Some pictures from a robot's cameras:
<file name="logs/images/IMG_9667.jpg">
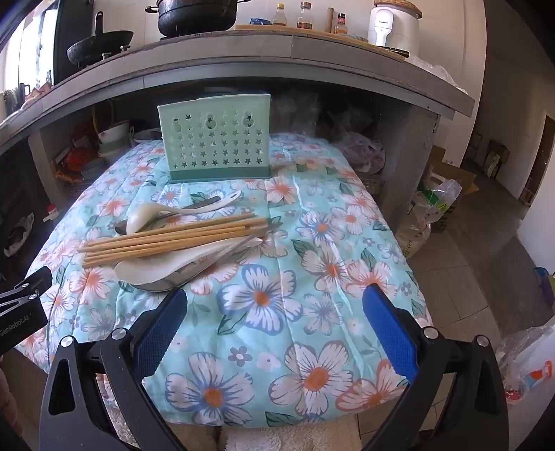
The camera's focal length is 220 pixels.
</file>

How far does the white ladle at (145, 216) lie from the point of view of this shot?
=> roughly 9.6 inches
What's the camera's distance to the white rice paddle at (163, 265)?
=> roughly 8.1 inches
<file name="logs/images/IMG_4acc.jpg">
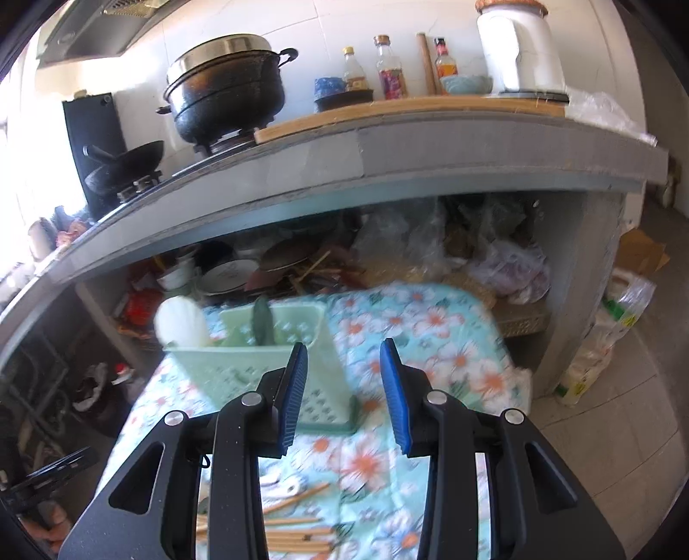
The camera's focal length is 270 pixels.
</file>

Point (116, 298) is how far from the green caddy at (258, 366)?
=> roughly 35.2 inches
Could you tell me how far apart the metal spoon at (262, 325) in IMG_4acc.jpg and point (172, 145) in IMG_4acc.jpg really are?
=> roughly 40.2 inches
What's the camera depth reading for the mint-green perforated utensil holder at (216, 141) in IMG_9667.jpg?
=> roughly 12.5 inches
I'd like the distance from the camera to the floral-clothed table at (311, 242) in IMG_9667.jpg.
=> roughly 10.1 inches
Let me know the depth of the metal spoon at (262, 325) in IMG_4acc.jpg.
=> roughly 8.7 inches
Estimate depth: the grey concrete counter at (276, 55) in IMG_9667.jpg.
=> roughly 14.2 inches
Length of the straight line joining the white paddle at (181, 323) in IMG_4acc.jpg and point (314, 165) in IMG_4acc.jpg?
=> roughly 9.6 inches
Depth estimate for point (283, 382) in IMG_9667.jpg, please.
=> roughly 5.3 inches
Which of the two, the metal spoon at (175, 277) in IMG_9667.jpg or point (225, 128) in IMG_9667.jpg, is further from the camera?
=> point (225, 128) in IMG_9667.jpg
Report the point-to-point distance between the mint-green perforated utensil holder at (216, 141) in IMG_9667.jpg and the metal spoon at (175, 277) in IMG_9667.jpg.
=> roughly 8.7 inches
